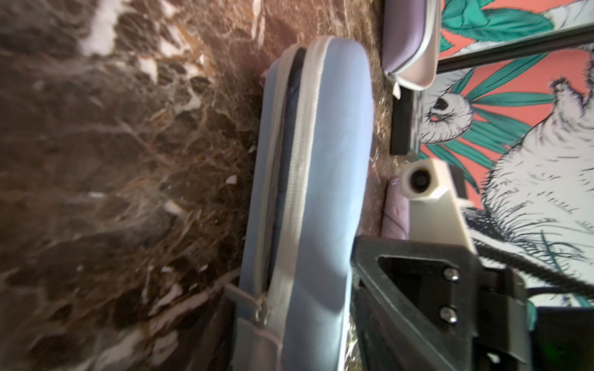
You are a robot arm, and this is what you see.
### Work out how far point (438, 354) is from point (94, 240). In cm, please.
Approx. 15 cm

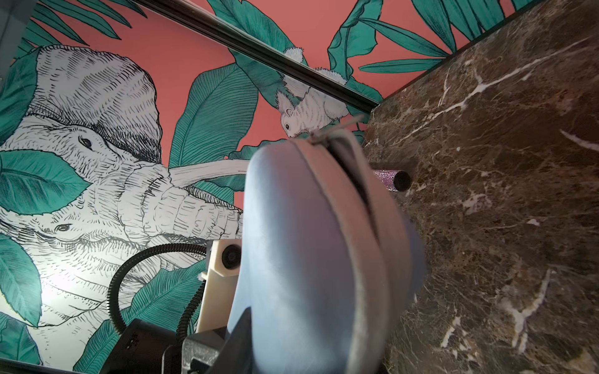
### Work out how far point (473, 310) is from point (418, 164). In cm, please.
Approx. 22 cm

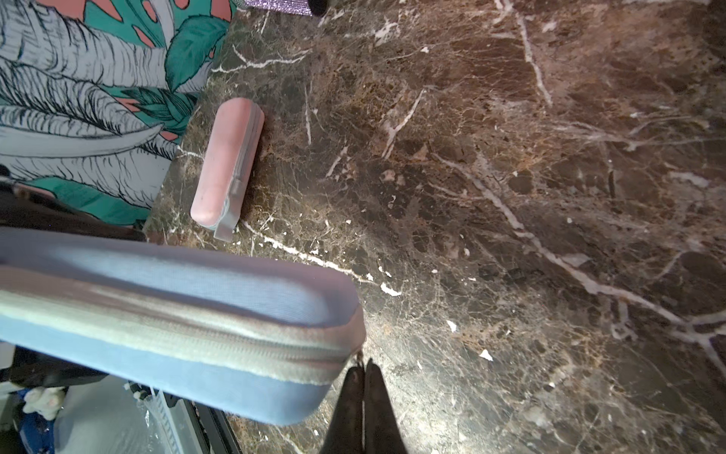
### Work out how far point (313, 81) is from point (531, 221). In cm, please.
Approx. 30 cm

